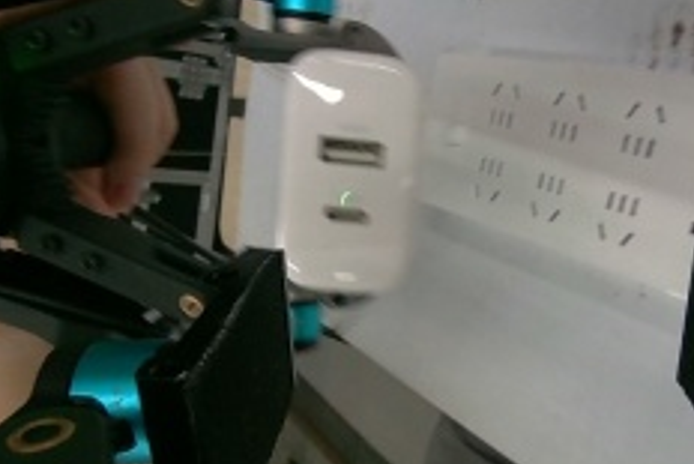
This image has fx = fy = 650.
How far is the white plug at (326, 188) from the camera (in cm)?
13.3
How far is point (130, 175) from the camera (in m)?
0.213
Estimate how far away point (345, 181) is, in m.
0.132
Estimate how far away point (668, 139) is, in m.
0.268
